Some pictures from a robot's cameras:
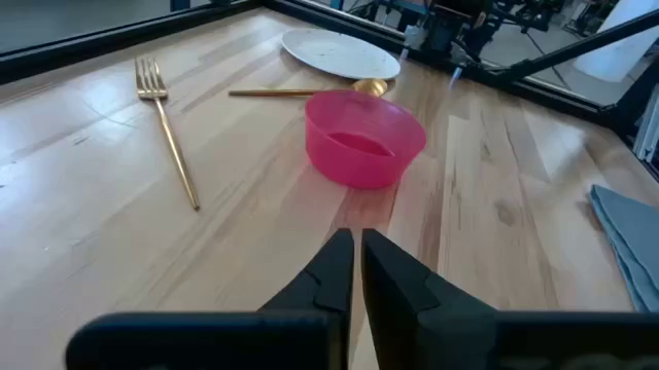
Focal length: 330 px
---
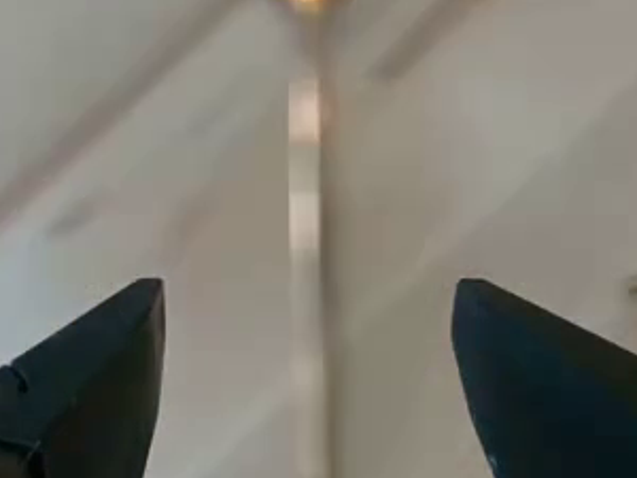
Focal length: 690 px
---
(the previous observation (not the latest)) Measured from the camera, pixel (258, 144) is 32.7 cm away.
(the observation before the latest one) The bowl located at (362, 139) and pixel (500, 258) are 18.5 cm apart.
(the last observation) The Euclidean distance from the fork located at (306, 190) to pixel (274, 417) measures 6.6 cm.
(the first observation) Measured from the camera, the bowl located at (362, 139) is 37.7 cm away.
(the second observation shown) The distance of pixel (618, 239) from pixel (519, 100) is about 5.0 cm.
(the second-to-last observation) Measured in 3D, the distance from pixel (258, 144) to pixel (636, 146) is 64.4 cm.
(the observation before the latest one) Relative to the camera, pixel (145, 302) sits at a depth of 18.7 cm.
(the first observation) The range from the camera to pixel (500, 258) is 28.7 cm.
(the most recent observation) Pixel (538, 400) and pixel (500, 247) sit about 12.4 cm from each other.
